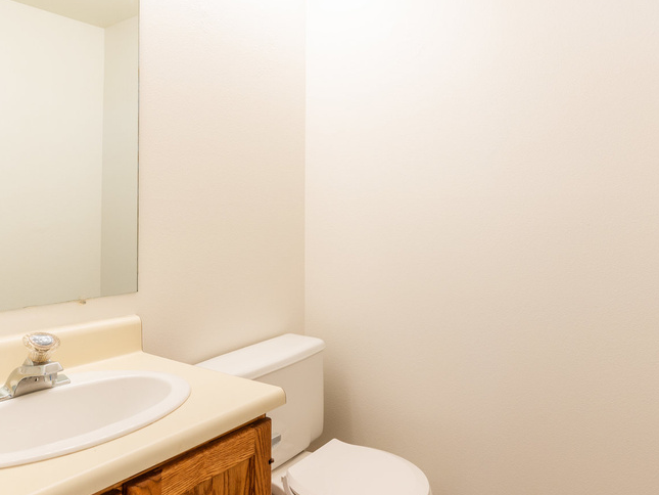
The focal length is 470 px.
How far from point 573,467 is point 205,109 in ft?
5.34

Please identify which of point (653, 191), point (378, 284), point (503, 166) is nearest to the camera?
point (653, 191)

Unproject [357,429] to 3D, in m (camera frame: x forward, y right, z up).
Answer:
(1.90, 0.12, -0.72)

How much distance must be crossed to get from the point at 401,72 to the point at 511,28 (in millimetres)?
418

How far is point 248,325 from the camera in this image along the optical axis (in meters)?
1.76

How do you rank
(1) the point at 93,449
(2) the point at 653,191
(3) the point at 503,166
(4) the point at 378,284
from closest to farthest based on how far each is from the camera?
(1) the point at 93,449 < (2) the point at 653,191 < (3) the point at 503,166 < (4) the point at 378,284

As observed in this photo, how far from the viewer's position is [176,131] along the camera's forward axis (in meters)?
1.52

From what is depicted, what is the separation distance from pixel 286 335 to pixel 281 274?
24 centimetres

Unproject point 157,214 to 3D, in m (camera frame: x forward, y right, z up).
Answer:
(1.48, -0.50, 0.10)

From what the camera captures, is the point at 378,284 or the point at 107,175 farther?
the point at 378,284

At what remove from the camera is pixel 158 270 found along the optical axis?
4.90ft

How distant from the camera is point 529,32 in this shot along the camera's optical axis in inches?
54.9

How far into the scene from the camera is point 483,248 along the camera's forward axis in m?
1.53

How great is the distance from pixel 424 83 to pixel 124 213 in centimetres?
106

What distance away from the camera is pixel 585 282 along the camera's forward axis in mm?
1337

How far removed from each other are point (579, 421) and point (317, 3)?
1.82 metres

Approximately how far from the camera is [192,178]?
61.9 inches

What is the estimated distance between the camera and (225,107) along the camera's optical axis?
1.66 metres

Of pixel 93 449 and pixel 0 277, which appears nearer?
pixel 93 449

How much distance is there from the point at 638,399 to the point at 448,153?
96cm

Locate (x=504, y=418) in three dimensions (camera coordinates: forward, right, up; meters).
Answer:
(1.51, 0.58, -0.56)

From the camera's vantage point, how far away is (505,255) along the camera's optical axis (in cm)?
149
